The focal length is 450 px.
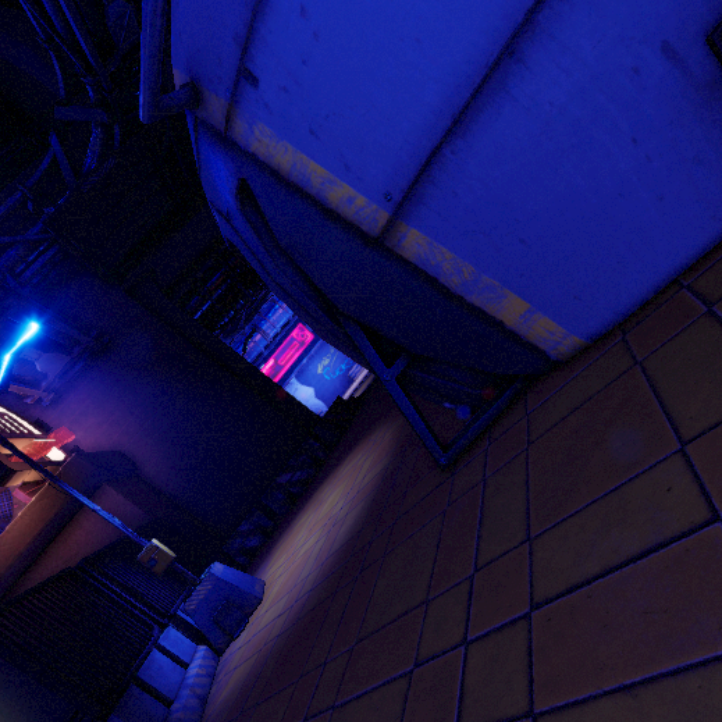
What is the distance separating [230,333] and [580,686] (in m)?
29.2

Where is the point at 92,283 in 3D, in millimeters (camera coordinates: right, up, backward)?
(-9655, 2740, -16493)

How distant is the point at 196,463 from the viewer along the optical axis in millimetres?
15903

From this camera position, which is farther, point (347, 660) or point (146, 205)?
point (146, 205)

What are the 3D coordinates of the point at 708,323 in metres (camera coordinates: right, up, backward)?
(1.83, 0.19, -2.33)

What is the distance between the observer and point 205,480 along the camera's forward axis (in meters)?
15.8

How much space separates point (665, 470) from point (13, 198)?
60.8 feet

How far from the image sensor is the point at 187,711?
5379mm

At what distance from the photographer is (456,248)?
3.04m

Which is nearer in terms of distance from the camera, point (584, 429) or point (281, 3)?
point (584, 429)

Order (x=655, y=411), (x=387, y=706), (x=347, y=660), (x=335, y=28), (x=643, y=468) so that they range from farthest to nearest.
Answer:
(x=347, y=660)
(x=335, y=28)
(x=387, y=706)
(x=655, y=411)
(x=643, y=468)

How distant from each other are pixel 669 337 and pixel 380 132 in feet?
6.89

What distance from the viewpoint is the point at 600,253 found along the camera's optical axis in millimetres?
2870

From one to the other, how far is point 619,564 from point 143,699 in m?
6.08

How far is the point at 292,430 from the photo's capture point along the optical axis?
16683 mm

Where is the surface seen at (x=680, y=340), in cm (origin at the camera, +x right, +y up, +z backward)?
(176, 11, -243)

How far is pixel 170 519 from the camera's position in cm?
1343

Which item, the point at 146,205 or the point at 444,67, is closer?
the point at 444,67

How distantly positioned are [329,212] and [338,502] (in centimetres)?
544

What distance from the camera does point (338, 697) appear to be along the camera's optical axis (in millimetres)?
2865

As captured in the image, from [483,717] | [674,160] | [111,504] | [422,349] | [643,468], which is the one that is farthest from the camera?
[111,504]

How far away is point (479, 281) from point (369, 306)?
0.97 meters

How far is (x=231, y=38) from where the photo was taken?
328 cm
